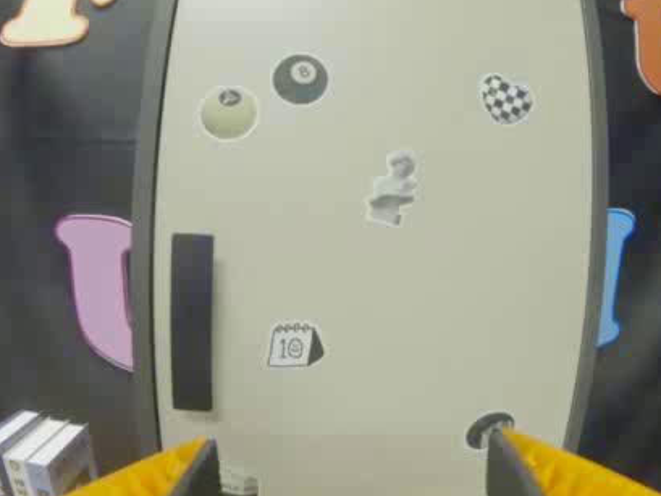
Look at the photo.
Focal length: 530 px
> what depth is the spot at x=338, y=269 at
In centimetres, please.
Roughly 40.0 cm from the viewpoint.
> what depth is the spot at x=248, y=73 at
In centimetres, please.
Roughly 38.5 cm from the viewpoint.
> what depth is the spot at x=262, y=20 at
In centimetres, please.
Roughly 38.4 cm from the viewpoint.
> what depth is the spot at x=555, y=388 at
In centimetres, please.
Roughly 42.0 cm from the viewpoint.
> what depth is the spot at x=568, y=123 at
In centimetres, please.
Roughly 40.4 cm from the viewpoint.
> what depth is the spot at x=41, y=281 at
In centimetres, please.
Roughly 79.7 cm from the viewpoint.
